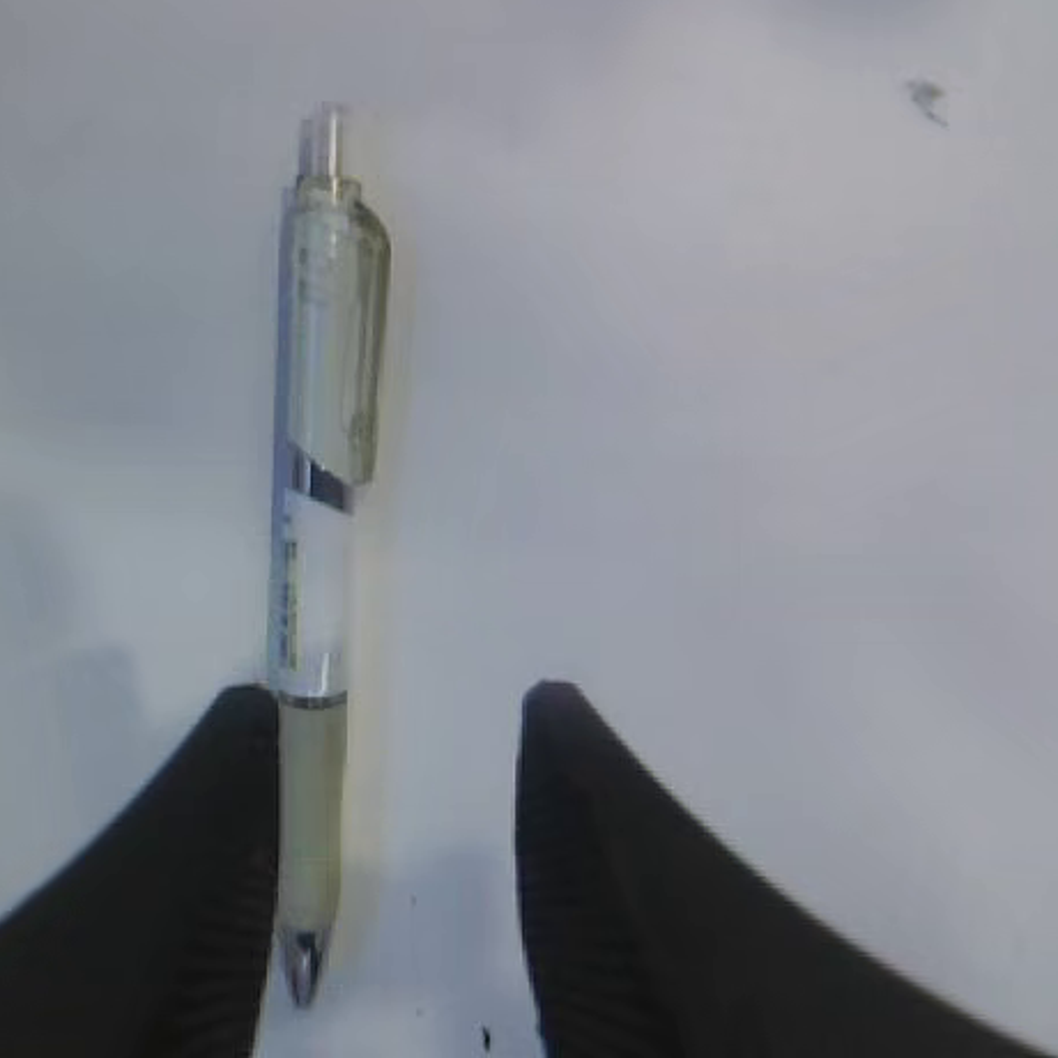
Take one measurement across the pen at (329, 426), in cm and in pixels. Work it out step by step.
Real span ~ 14.9 cm
Endpoints: (311, 1002), (339, 110)
Span in pixels = sqrt((339 - 311)**2 + (1002 - 110)**2) = 892 px
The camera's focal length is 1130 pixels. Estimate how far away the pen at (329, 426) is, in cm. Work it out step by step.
Depth = focal length * real span / span in pixels = 1130 * 14.9 / 892 = 18.9 cm
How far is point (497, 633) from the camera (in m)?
0.193
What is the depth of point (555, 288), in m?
0.187
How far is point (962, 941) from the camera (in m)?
0.201
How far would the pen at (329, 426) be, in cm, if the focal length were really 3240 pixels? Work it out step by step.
Depth = focal length * real span / span in pixels = 3240 * 14.9 / 892 = 54.1 cm
